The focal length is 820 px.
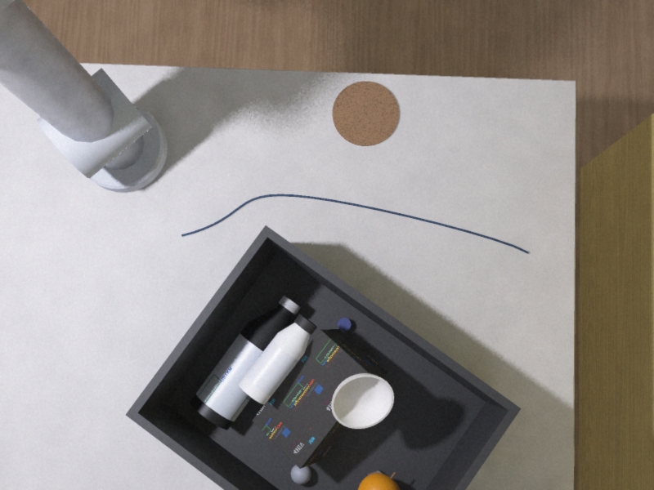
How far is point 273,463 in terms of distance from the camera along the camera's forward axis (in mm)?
1195

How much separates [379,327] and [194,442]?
1.027 feet

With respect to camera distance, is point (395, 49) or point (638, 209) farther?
point (395, 49)

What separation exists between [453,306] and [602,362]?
23.57 inches

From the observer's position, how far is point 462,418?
3.930ft

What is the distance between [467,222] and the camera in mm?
1237

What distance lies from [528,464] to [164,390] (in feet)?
1.74

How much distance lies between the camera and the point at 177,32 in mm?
1950

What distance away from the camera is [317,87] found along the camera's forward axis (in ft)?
4.16

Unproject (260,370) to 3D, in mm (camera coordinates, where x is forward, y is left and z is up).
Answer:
(1091, 88, -166)

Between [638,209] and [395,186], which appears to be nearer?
[395,186]

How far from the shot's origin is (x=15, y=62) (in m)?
0.82

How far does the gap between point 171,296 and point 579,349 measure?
1.01 meters

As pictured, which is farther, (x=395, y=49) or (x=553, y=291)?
(x=395, y=49)

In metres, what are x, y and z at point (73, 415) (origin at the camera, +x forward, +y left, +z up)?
(1.212, 0.374, -0.251)

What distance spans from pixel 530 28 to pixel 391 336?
1039 mm

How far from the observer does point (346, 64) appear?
1.93 meters

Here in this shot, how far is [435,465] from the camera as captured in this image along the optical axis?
119.0 cm

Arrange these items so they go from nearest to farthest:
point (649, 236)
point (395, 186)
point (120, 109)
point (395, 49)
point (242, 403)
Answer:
1. point (120, 109)
2. point (242, 403)
3. point (395, 186)
4. point (649, 236)
5. point (395, 49)

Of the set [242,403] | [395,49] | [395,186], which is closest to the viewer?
[242,403]

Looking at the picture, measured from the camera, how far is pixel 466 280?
1226mm

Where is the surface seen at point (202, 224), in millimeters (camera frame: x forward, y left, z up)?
(1244, 188, 30)

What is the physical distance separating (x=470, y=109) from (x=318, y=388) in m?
0.49
